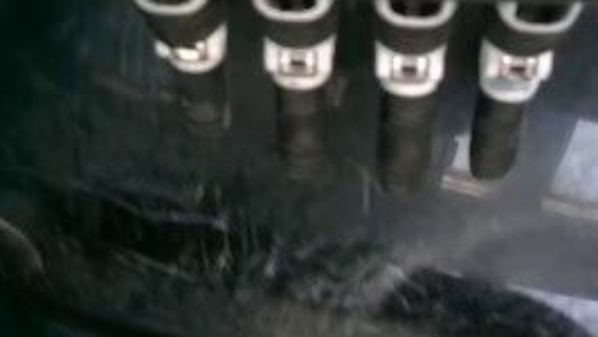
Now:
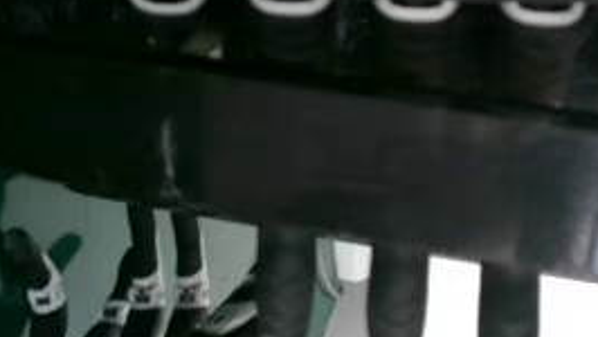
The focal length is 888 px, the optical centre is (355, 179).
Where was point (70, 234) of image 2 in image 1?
out of view
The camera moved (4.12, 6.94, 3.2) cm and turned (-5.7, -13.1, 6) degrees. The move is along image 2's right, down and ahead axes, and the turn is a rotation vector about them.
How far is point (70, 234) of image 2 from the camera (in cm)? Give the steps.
Match in image 1: out of view, so can't triangulate
Depth by eye ≈ 34.6 cm
